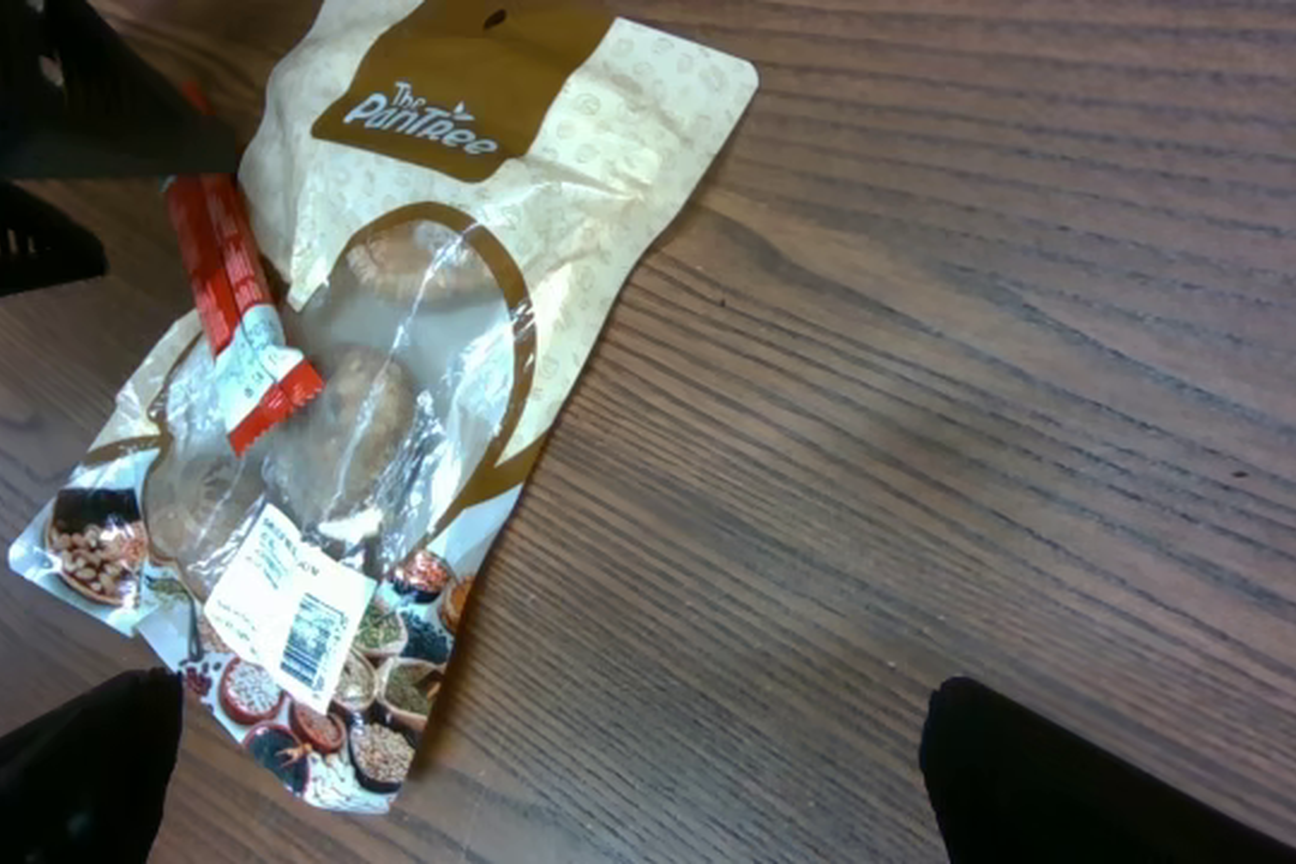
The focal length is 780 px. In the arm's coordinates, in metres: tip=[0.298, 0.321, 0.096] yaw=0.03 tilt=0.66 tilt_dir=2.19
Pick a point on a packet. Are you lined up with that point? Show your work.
Packet: at (483, 147)
Going straight down, the gripper lands at: (723, 614)
Offset right in the image ≈ -0.056 m
Offset up in the image ≈ 0.119 m
Image right, in the arm's axes = (cos(yaw), sin(yaw)) = (cos(0.03), sin(0.03)) = (1.000, 0.030)
Image up, in the arm's axes = (-sin(yaw), cos(yaw)) = (-0.030, 1.000)
Move = offset right × image right + offset up × image up = -0.056 × (1.000, 0.030) + 0.119 × (-0.030, 1.000) = (-0.060, 0.117) m
New position = tip + move = (0.298, 0.321) + (-0.060, 0.117) = (0.238, 0.438) m
Distance to move = √((-0.060)² + 0.117²) = 0.131 m
Lined up (within 0.02 m)? 0.131 ≥ 0.02, so no
